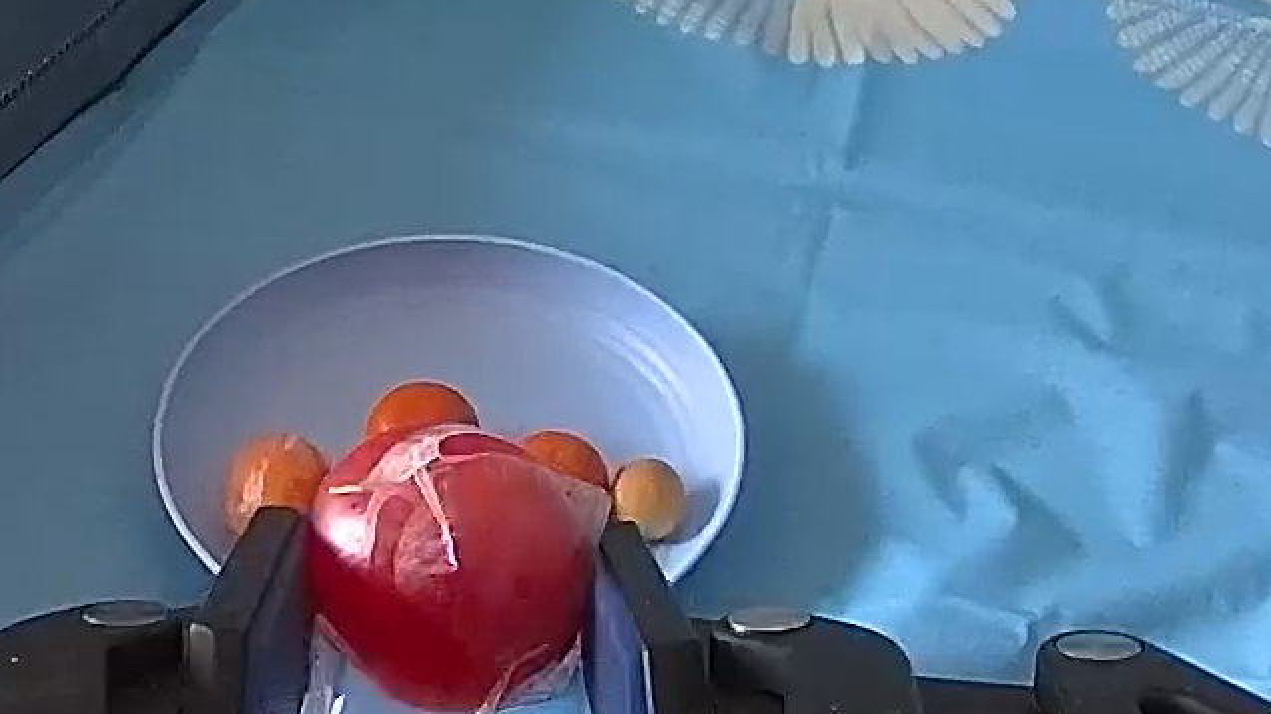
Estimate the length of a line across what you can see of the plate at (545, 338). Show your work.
Real size ≈ 19.8 cm
Edge pixels: (163, 395), (741, 413)
Size in pixels = √((741 − 163)² + (413 − 395)²) = 578 px
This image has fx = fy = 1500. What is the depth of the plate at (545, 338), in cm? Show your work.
Distance from the camera = focal length × real size / size in pixels = 1500 × 19.8 / 578 = 51.4 cm
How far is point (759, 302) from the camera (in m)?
0.581
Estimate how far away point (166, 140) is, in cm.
64.9
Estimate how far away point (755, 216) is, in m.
0.620
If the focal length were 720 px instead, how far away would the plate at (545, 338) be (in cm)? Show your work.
Distance from the camera = focal length × real size / size in pixels = 720 × 19.8 / 578 = 24.7 cm
